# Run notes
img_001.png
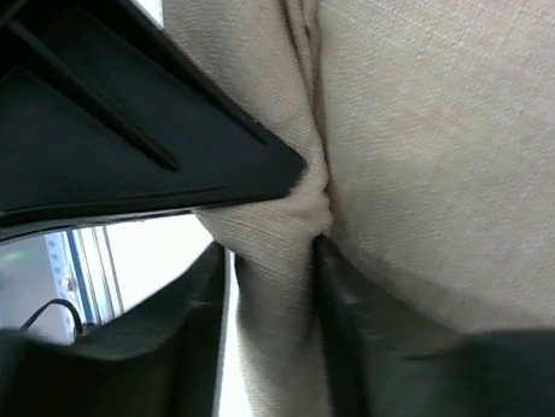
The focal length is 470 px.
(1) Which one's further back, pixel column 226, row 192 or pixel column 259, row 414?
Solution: pixel column 259, row 414
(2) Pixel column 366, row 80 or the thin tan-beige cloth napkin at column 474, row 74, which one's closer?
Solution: the thin tan-beige cloth napkin at column 474, row 74
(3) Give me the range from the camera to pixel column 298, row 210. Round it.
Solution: ~5 inches
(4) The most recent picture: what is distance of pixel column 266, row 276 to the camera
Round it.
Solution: ~5 inches
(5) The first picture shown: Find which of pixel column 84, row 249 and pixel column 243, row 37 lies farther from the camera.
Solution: pixel column 84, row 249
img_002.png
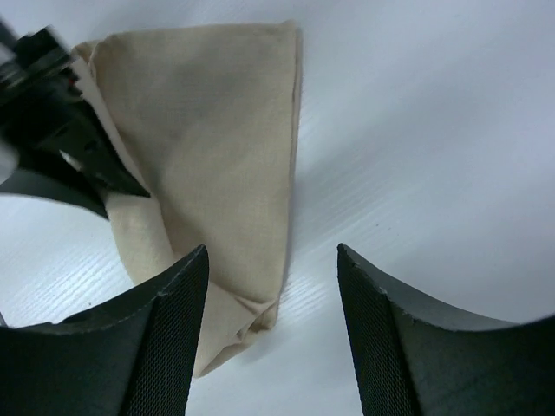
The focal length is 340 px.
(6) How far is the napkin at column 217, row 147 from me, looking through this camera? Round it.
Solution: ~10 inches
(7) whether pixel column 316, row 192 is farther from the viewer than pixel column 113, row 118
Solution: nope
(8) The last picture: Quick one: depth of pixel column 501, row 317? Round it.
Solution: ~8 inches
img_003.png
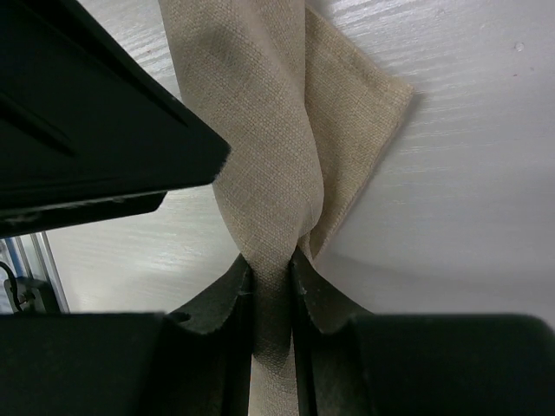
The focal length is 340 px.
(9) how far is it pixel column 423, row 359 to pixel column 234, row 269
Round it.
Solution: ~4 inches
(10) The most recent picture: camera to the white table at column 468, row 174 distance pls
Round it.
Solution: ~5 inches
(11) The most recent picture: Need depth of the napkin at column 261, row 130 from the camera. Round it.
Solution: ~4 inches
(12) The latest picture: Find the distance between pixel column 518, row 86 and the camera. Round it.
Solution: ~4 inches
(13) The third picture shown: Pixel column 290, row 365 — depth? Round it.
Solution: ~5 inches
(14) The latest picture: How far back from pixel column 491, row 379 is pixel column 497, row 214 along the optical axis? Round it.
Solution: ~3 inches
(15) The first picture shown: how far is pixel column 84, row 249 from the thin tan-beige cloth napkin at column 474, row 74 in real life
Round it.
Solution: ~12 inches
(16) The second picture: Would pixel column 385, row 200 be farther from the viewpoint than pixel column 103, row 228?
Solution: nope
